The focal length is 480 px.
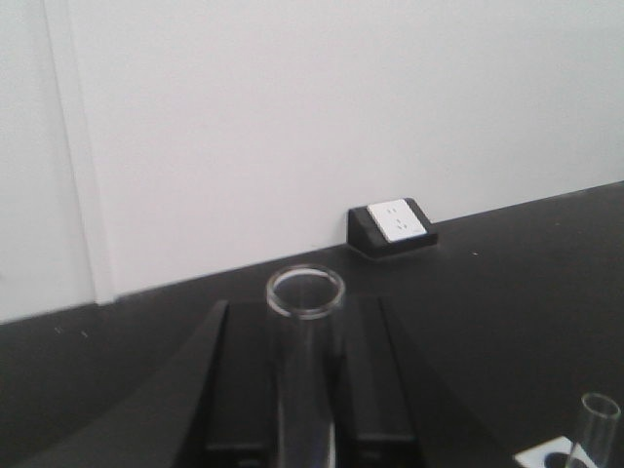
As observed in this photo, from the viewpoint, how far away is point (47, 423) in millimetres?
494

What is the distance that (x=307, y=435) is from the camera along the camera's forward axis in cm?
10.3

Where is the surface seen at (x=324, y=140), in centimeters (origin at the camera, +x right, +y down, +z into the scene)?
(3.9, -12.4, 83.3)

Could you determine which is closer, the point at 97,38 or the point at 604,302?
the point at 97,38

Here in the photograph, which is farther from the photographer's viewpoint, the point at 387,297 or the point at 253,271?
the point at 253,271

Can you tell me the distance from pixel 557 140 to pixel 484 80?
30.1 centimetres

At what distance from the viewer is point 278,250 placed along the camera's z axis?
85.4cm

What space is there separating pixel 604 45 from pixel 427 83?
0.53m

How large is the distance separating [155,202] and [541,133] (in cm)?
86.6

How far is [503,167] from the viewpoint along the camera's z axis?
1.07m

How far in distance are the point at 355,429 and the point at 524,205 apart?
115.5cm

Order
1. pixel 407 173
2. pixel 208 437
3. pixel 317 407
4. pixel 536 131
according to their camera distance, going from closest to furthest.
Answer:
pixel 208 437 → pixel 317 407 → pixel 407 173 → pixel 536 131

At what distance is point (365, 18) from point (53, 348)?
2.217 feet

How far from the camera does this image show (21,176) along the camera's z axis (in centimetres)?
62.8

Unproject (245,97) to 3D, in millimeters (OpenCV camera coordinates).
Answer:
(-87, -177, 743)

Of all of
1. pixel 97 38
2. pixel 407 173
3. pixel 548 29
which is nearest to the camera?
pixel 97 38

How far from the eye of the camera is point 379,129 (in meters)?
0.88

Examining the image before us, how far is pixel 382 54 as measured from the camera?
2.750ft

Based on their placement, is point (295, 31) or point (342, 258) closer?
point (295, 31)

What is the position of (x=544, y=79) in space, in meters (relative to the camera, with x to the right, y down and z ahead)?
(0.526, -0.289, 1.052)

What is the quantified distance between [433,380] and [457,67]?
0.94 metres

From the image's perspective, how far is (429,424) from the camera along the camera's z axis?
7.5 centimetres

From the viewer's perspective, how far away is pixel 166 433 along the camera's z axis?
0.07m
